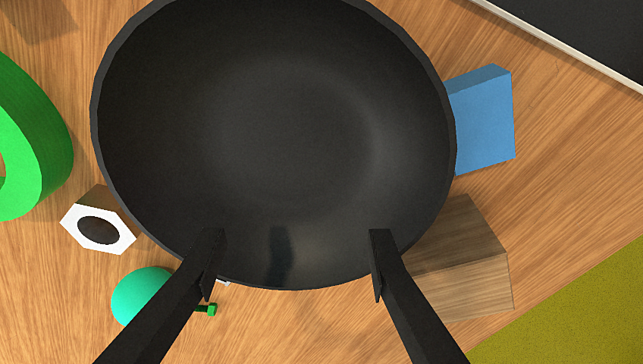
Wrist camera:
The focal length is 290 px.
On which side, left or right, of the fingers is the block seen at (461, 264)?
right
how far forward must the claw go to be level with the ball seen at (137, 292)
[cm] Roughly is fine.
3cm
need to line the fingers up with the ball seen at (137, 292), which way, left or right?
left
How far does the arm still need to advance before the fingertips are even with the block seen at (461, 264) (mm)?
9mm
